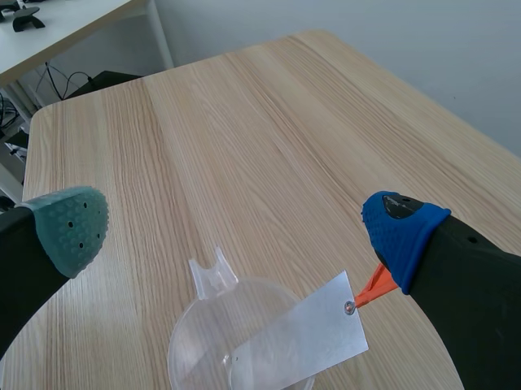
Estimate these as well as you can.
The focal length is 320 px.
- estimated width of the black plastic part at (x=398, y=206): 1.1 centimetres
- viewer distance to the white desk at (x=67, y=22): 80.4 centimetres
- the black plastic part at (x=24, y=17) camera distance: 78.8 centimetres
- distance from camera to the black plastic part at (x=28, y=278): 8.0 centimetres
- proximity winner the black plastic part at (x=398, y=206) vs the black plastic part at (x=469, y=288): the black plastic part at (x=469, y=288)
